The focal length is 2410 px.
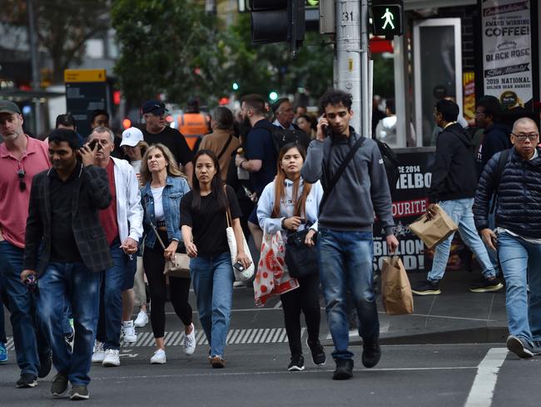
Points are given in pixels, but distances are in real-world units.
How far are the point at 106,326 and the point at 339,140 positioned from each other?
3.50 metres

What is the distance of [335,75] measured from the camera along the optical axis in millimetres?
20906

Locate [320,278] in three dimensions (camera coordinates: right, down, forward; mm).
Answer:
(358, 539, 17453)

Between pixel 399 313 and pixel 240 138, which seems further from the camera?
pixel 240 138

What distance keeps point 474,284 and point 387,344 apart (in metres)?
4.44

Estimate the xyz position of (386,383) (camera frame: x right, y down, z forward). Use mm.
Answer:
(775, 1197, 16094)

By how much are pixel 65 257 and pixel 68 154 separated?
0.66 m

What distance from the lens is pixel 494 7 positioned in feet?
93.0

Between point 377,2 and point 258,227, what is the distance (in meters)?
4.07

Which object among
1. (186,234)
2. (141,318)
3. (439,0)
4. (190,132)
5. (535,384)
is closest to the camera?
(535,384)

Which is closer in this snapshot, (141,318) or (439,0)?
(141,318)

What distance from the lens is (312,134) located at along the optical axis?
38687mm

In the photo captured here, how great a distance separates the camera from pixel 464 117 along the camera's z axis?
38375mm

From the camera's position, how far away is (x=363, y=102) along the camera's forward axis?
822 inches

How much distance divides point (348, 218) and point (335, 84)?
16.2ft

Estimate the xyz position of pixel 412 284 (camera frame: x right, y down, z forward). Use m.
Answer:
(1.48, 0.85, 25.16)

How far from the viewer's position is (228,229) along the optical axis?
18484mm

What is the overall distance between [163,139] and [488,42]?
5516 mm

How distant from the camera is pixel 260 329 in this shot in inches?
897

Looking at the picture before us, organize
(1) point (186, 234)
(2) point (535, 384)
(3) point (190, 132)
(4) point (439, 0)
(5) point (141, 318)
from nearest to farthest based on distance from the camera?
(2) point (535, 384) < (1) point (186, 234) < (5) point (141, 318) < (4) point (439, 0) < (3) point (190, 132)

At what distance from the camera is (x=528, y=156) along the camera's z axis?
18031mm

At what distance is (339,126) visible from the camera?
1642 cm

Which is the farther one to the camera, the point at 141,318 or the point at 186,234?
the point at 141,318
